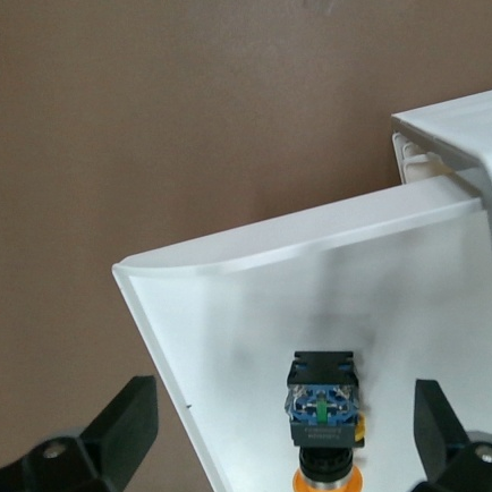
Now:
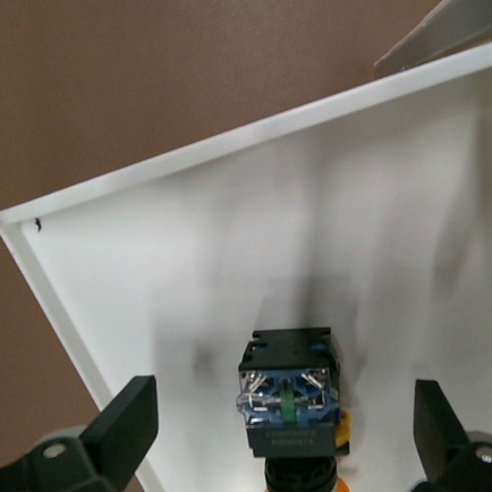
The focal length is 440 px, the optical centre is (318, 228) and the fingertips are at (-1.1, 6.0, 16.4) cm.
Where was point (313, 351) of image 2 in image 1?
[341, 371]
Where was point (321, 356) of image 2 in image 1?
[347, 375]
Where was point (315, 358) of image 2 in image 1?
[343, 377]
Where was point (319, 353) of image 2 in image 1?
[345, 373]
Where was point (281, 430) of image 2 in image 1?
[316, 427]
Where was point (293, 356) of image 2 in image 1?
[326, 374]
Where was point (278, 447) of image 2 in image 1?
[312, 439]
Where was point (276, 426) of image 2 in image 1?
[312, 424]
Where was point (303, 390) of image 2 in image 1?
[333, 399]
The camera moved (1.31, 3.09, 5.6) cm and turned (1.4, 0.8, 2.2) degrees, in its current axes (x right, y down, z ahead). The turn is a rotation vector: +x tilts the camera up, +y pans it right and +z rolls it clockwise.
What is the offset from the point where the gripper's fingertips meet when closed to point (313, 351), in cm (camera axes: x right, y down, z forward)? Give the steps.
In image 1: (341, 371)
Lens distortion: small
With the camera's turn undone = (341, 371) rotated by (-1.4, -0.8, -2.2) degrees = (341, 382)
Shift in y = 382 − 351 = 31 px
Pixels from centre = 382 − 228 = 154 px
Depth = (focal length × move down − pixels from centre × move ahead) ÷ shift = (440 × 3.09 − 154 × 5.6) ÷ 31 = (1359.6 − 862.4) ÷ 31 = 497.2 ÷ 31 = 16.0 cm
Right of the camera = (x − centre x) × depth ÷ focal length = (313 − 318) × 16.0 ÷ 440 = -0.2 cm
Down from the camera = (y − centre y) × depth ÷ focal length = (351 − 228) × 16.0 ÷ 440 = 4.5 cm
From the fingertips = (right, down, depth) − fingertips = (-0.2, 4.5, 16.0) − (-1.1, 6.0, 16.4) = (0.9, -1.5, -0.4) cm
Is that point where the fingertips would close? maybe
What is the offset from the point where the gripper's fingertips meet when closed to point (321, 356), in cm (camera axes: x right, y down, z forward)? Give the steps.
In image 1: (347, 375)
Lens distortion: small
With the camera's turn undone = (347, 375) rotated by (-1.4, -0.8, -2.2) degrees = (347, 386)
Shift in y = 386 − 356 = 30 px
Pixels from centre = 386 − 228 = 158 px
Depth = (focal length × move down − pixels from centre × move ahead) ÷ shift = (440 × 3.09 − 158 × 5.6) ÷ 30 = (1359.6 − 884.8) ÷ 30 = 474.8 ÷ 30 = 15.8 cm
Right of the camera = (x − centre x) × depth ÷ focal length = (321 − 318) × 15.8 ÷ 440 = 0.1 cm
Down from the camera = (y − centre y) × depth ÷ focal length = (356 − 228) × 15.8 ÷ 440 = 4.6 cm
From the fingertips = (right, down, depth) − fingertips = (0.1, 4.6, 15.8) − (-1.1, 6.0, 16.4) = (1.2, -1.4, -0.6) cm
Is that point where the fingertips would close? maybe
